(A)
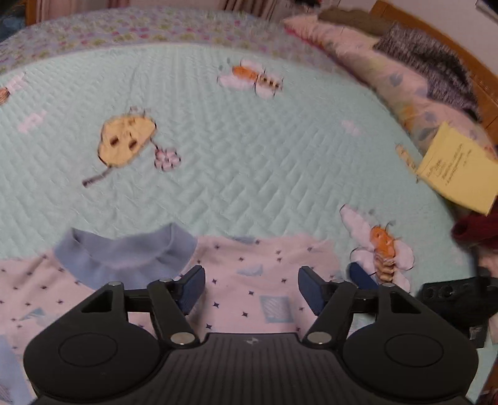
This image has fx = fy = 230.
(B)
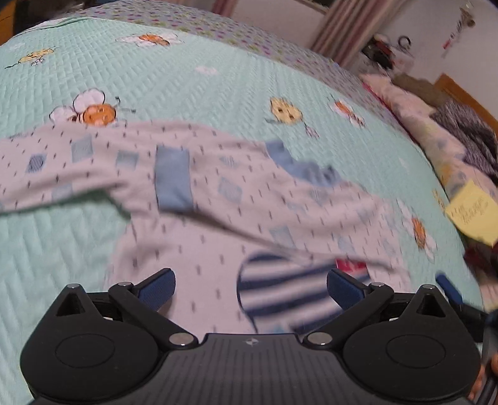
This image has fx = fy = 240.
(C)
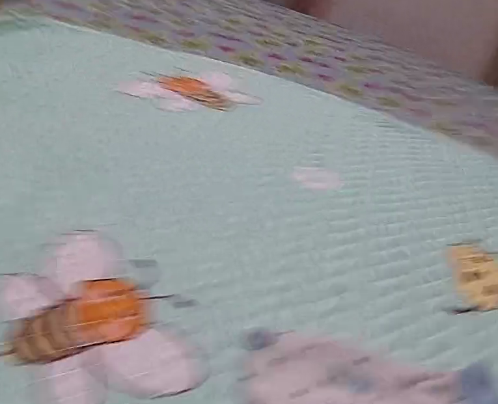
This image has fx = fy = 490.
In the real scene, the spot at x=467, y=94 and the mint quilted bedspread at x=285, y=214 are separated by 90.4 centimeters, point to point.
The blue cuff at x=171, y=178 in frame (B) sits 20.5 centimeters from the camera.
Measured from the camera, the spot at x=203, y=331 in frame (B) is 14.6 centimeters away.
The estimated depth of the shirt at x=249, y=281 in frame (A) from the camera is 19.3 centimeters.
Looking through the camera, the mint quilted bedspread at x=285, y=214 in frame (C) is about 41.0 centimeters away.
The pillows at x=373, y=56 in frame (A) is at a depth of 62.9 centimeters.
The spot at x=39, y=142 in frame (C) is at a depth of 42.2 centimeters.
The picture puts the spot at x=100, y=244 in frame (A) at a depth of 16.4 centimeters.
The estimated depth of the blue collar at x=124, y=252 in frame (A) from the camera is 16.9 centimeters.
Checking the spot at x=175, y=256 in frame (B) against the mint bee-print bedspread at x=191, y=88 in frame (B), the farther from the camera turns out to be the mint bee-print bedspread at x=191, y=88 in frame (B).
